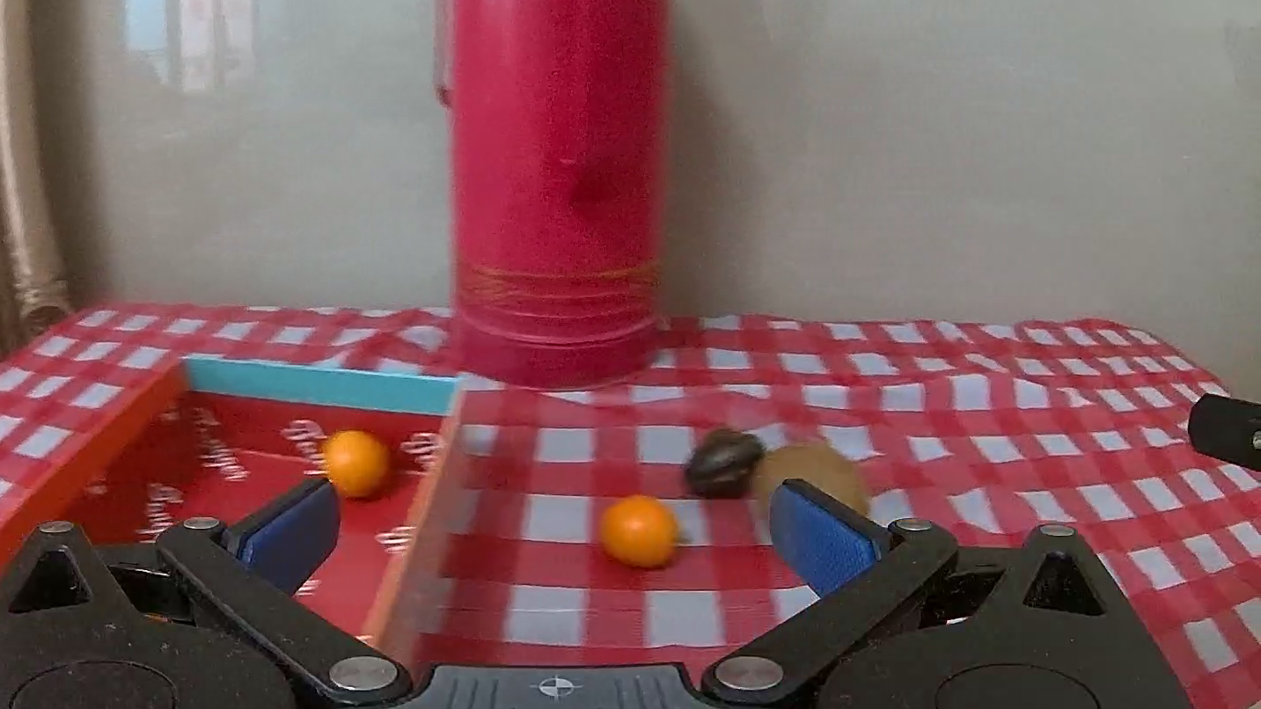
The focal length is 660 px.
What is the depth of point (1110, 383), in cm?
41.0
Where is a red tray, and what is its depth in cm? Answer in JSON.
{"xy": [118, 466], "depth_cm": 26.2}
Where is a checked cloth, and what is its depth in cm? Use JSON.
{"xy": [954, 422], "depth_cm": 37.3}
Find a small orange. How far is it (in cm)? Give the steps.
Pixel: (639, 532)
Edges: (598, 527), (681, 536)
Span in the image = sqrt((681 - 598)**2 + (536 - 527)**2) = 83 px
Real span ~ 3.6 cm
Depth = focal length * real span / span in the image = 660 * 3.6 / 83 = 28.6 cm
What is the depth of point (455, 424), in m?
0.281
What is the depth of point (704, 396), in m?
0.399
